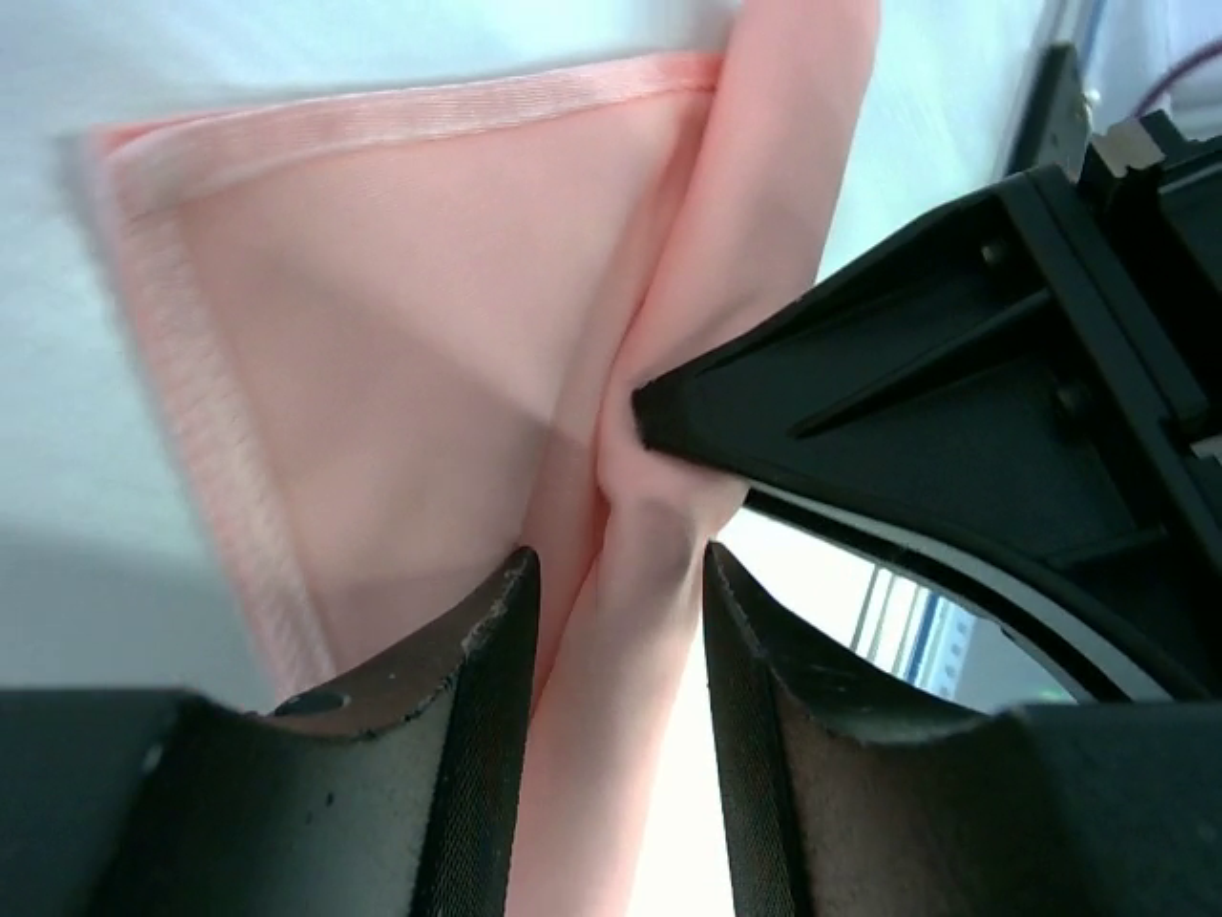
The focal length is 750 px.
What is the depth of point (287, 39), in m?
0.108
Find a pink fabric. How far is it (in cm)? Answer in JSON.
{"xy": [405, 300], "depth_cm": 12.8}
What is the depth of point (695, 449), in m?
0.147
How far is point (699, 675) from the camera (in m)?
0.211
